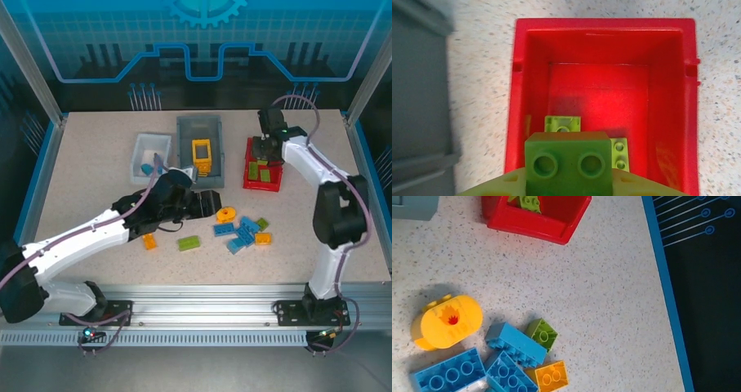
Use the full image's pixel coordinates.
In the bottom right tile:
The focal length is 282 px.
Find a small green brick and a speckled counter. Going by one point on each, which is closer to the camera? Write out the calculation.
Small green brick: at (542, 334), depth: about 34.1 cm
Speckled counter: at (648, 292), depth: about 55.1 cm
Depths: 34.1 < 55.1
Closer: small green brick
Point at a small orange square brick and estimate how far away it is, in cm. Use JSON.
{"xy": [551, 377], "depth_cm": 33.6}
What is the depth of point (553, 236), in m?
0.36
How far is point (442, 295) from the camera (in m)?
0.29
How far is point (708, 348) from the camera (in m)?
0.60
